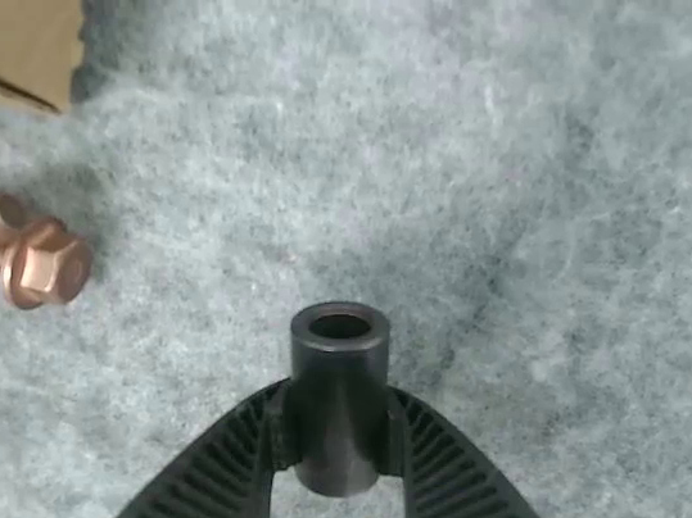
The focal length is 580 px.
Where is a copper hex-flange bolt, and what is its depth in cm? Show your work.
Pixel: (44, 268)
Edge pixels: (16, 237), (51, 303)
Apparent span = sqrt((51 - 16)^2 + (303 - 237)^2) = 75 px
Actual span: about 1.5 cm
Depth = focal length * actual span / apparent span = 580 * 1.5 / 75 = 11.6 cm
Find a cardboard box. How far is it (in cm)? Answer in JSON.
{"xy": [18, 48], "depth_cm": 10.4}
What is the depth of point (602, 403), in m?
0.140
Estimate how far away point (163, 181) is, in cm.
13.1
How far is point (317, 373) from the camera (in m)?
0.107
